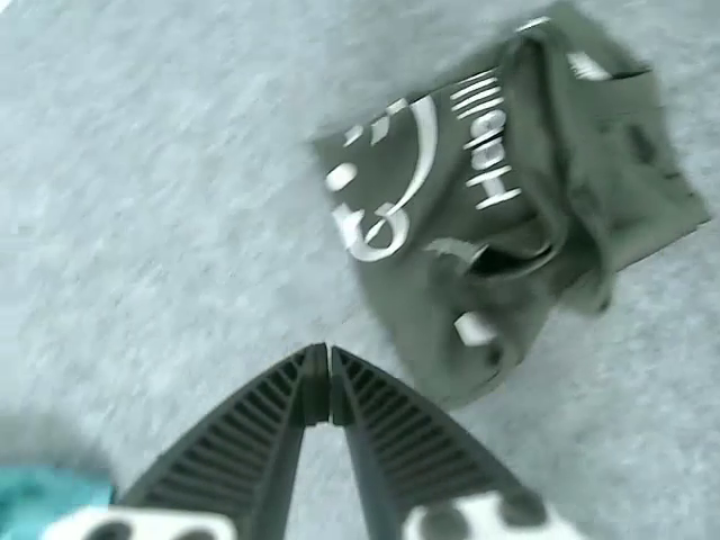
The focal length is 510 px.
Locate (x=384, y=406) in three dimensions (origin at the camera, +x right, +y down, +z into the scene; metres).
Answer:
(0.005, 0.028, 0.106)

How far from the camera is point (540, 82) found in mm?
254

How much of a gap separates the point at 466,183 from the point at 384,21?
10.9cm

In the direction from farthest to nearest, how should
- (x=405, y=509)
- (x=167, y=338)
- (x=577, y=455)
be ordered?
(x=167, y=338) → (x=577, y=455) → (x=405, y=509)

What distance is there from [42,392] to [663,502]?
0.361 m

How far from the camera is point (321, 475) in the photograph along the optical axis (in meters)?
0.289

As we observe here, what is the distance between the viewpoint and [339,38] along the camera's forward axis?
294 mm

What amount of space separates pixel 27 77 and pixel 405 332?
292 mm

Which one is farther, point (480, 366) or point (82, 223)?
point (82, 223)

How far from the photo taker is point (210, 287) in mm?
302

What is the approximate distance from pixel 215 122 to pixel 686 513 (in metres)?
0.335

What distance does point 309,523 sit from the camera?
288mm

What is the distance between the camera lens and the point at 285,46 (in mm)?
300

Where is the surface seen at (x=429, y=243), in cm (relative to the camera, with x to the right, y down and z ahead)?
(3.7, -1.4, 26.3)

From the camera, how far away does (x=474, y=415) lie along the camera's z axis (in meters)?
0.277

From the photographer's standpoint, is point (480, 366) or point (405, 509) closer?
point (405, 509)

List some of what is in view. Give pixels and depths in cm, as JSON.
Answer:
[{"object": "teal shirt", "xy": [45, 494], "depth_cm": 27.8}, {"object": "black shirt", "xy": [505, 214], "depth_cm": 26.0}]

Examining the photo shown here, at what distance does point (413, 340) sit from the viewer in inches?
10.68
